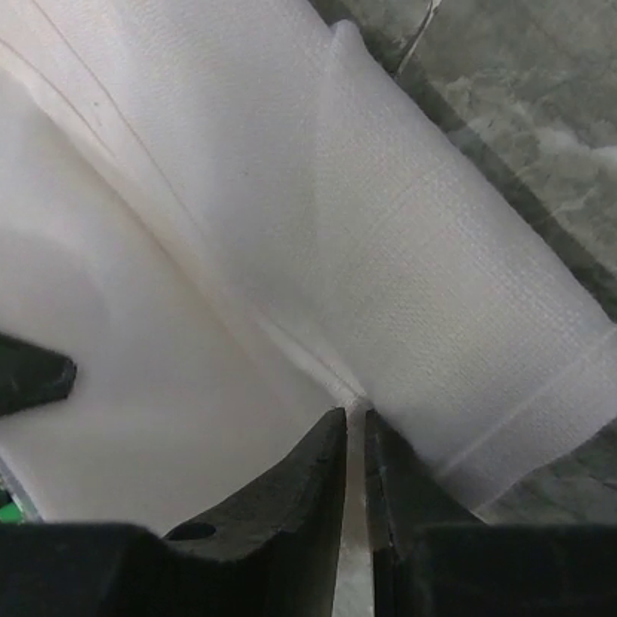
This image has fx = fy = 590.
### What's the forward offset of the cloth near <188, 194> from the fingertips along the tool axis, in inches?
Something like 1.6 in.

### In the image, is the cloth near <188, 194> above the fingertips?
Yes.

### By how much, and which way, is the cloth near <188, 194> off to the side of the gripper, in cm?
It's 4.2 cm left.

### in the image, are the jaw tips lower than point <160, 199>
Yes.

